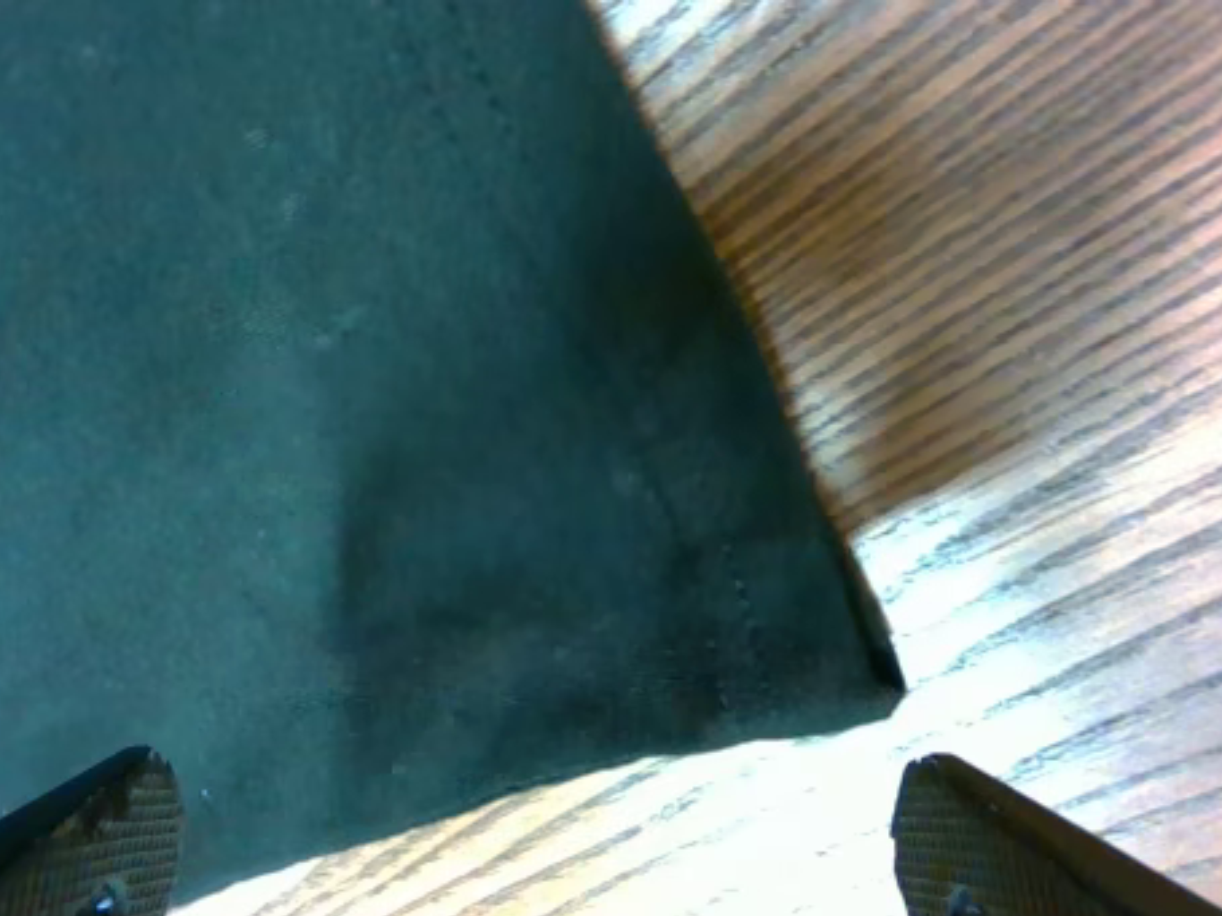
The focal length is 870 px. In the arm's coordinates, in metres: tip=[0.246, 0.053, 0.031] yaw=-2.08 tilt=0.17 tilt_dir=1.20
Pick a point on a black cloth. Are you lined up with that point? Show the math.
Black cloth: pixel (240, 452)
Going straight down, the gripper lands at: (582, 586)
Gap right in the image ≈ -0.055 m
Gap up in the image ≈ 0.018 m
Image right, in the arm's axes = (cos(yaw), sin(yaw)) = (cos(-2.08), sin(-2.08)) = (-0.487, -0.873)
Image up, in the arm's axes = (-sin(yaw), cos(yaw)) = (0.873, -0.487)
Move = gap right × image right + gap up × image up = -0.055 × (-0.487, -0.873) + 0.018 × (0.873, -0.487) = (0.042, 0.039) m
New position = tip + move = (0.246, 0.053) + (0.042, 0.039) = (0.288, 0.092) m
Distance to move = √(0.042² + 0.039²) = 0.057 m
Lined up (within 0.02 m)? 0.057 ≥ 0.02, so no
